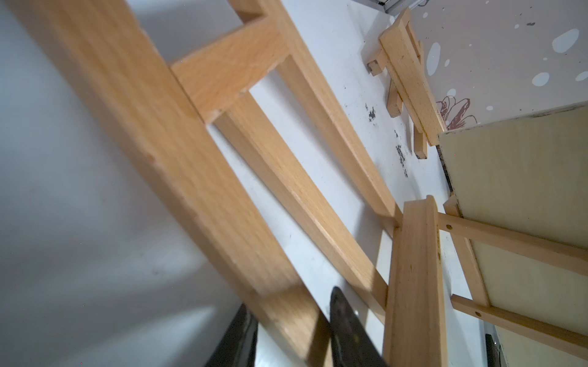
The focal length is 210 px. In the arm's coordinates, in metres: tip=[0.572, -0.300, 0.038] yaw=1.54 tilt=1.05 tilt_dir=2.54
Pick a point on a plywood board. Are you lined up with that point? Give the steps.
Plywood board: pixel (517, 162)
Going straight down, the gripper lands at: (293, 296)
Offset right in the picture ≈ 0.218 m
Offset up in the picture ≈ 0.100 m
Picture right, in the arm's axes = (cos(yaw), sin(yaw)) = (cos(1.54), sin(1.54)) = (0.031, 1.000)
Picture up, in the arm's axes = (-sin(yaw), cos(yaw)) = (-1.000, 0.031)
Move = offset right × picture right + offset up × picture up = 0.218 × (0.031, 1.000) + 0.100 × (-1.000, 0.031) = (-0.093, 0.221) m
Target = tip + move = (0.572, -0.300) + (-0.093, 0.221) = (0.479, -0.079) m
Distance to move = √((-0.093)² + 0.221²) = 0.240 m
Lined up (within 0.02 m)? 0.240 ≥ 0.02, so no
